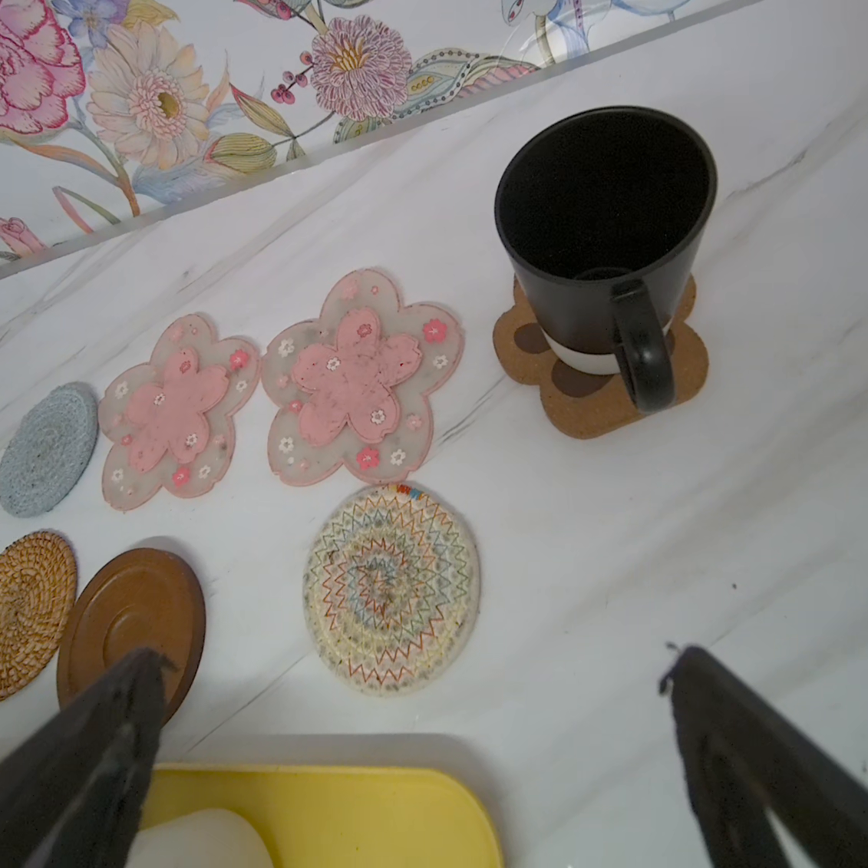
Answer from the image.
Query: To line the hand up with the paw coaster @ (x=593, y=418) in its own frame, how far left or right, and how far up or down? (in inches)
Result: right: 4.1 inches, down: 2.2 inches
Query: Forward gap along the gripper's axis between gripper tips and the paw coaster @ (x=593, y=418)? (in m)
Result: roughly 0.184 meters
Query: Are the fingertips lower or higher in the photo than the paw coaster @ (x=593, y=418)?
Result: lower
